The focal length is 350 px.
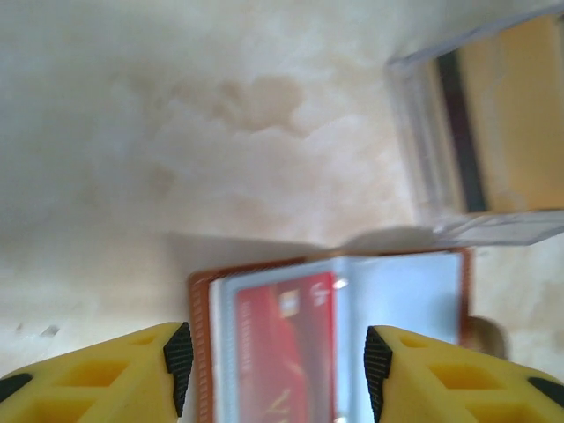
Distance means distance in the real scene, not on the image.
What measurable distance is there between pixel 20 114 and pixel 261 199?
9.8cm

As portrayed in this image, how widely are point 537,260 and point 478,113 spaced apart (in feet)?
0.43

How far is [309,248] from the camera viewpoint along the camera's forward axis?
0.562 feet

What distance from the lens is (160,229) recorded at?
0.474ft

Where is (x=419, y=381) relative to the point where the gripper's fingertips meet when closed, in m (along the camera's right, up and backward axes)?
(0.025, 0.004, 0.031)

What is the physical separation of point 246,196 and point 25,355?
105 millimetres

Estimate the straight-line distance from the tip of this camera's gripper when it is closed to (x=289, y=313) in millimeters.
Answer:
69

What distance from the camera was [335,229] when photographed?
6.93 inches

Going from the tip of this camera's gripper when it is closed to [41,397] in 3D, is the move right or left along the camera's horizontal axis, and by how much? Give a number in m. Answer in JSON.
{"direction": "left", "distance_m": 0.040}

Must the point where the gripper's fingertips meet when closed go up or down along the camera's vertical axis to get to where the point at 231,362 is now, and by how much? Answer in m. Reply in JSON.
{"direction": "down", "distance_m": 0.034}

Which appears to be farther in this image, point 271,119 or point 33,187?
point 271,119

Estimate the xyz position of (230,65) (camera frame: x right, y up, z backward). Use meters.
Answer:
(-0.020, 0.065, -0.152)

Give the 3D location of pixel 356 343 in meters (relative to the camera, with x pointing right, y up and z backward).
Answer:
(0.041, -0.066, -0.176)

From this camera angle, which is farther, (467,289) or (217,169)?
(467,289)

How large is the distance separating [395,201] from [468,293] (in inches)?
2.80

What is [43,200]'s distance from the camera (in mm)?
128

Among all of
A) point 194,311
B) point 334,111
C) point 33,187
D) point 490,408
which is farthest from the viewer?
point 334,111

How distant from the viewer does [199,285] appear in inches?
5.93

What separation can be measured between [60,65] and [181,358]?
0.12 meters

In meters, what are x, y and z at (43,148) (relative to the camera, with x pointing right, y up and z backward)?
(-0.086, 0.025, -0.127)

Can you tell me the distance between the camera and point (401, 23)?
7.28 inches

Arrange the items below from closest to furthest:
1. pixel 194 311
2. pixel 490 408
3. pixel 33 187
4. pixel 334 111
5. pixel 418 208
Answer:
pixel 490 408, pixel 33 187, pixel 194 311, pixel 334 111, pixel 418 208

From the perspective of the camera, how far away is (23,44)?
4.86 inches

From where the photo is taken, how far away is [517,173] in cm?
16.9

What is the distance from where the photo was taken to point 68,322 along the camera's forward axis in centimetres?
13.3

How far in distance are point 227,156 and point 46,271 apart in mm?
84
